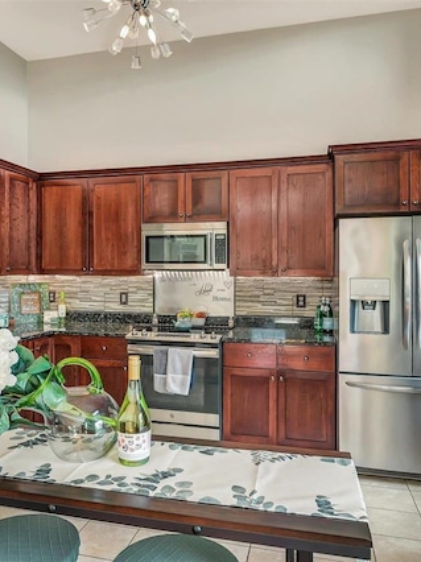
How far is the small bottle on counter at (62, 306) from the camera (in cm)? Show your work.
Opposite edges: (61, 290), (61, 327)
Actual size ≈ 36.6 cm
Size in pixels = 327 - 290 = 37 px
Focal length ≈ 480 px
Depth = focal length × actual size / size in pixels = 480 × 36.6 / 37 = 474.8 cm
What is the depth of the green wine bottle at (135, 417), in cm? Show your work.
Opposite edges: (134, 354), (133, 466)
Actual size ≈ 33.3 cm
Size in pixels = √((134 - 133)² + (466 - 354)²) = 112 px
Depth = focal length × actual size / size in pixels = 480 × 33.3 / 112 = 142.7 cm
